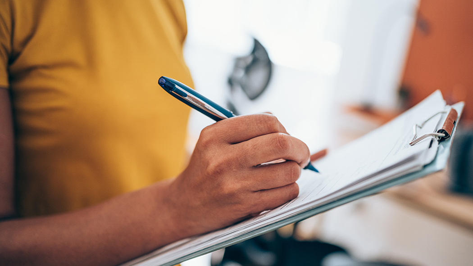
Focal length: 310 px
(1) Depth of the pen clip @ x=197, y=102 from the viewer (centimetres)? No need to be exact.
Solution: approximately 24 centimetres
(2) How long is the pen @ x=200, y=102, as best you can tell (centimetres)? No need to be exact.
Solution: approximately 14 centimetres
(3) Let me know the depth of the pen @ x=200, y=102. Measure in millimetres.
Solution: approximately 242 millimetres
